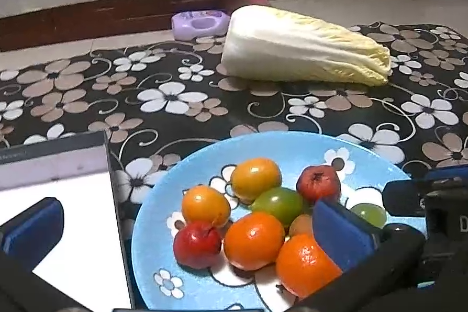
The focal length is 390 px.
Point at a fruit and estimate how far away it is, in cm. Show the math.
Pixel: (253, 241)
Opposite edges: (240, 270), (267, 212)
Size in pixels = sqrt((267 - 240)**2 + (270 - 212)**2) = 64 px
Real size ~ 4.0 cm
Depth = focal length * real size / size in pixels = 390 * 4.0 / 64 = 24.4 cm
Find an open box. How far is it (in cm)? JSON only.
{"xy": [23, 186], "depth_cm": 33.0}
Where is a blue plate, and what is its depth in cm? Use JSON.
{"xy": [358, 152], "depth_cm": 29.4}
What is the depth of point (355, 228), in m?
0.106
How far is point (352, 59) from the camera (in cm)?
42.0
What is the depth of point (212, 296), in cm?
22.9
